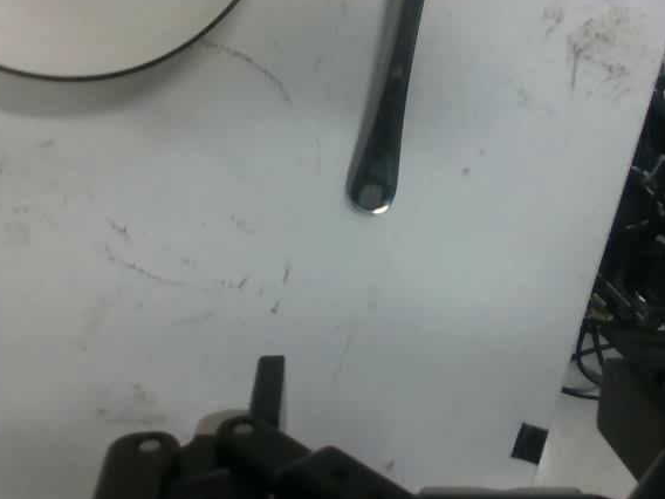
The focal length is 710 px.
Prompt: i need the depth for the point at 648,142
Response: approx. 652 millimeters

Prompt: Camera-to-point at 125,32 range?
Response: approx. 299 millimeters

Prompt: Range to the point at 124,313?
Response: approx. 321 millimeters

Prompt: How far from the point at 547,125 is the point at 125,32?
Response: approx. 187 millimeters

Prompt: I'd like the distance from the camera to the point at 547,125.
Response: approx. 317 millimeters

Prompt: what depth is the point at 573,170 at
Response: approx. 320 millimeters

